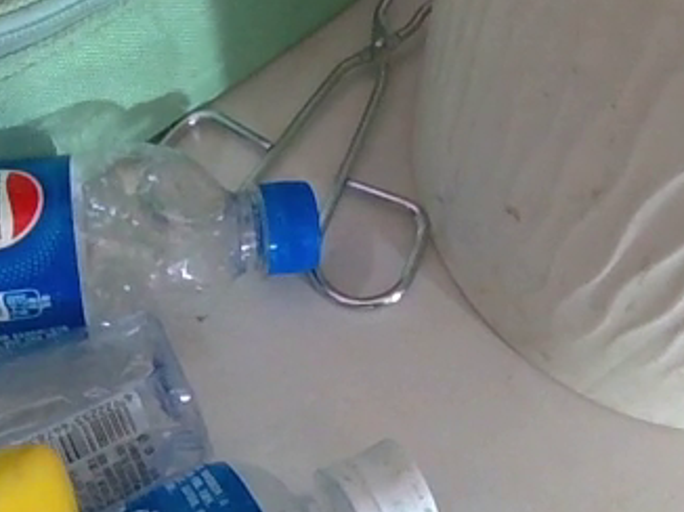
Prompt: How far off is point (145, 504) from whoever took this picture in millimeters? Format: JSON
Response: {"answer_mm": 212}

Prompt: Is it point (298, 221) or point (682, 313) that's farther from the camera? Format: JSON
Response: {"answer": "point (298, 221)"}

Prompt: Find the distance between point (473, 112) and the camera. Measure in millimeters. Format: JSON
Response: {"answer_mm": 230}

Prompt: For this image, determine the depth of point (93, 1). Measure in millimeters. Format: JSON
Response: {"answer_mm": 234}

